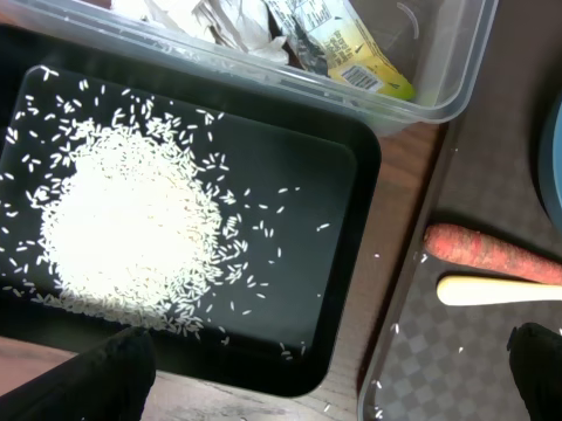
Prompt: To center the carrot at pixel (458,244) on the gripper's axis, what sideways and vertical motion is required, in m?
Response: 0.091 right, 0.068 down

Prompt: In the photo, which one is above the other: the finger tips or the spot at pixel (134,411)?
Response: the finger tips

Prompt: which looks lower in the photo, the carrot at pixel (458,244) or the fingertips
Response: the fingertips

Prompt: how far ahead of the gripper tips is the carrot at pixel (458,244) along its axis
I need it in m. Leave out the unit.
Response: 0.161

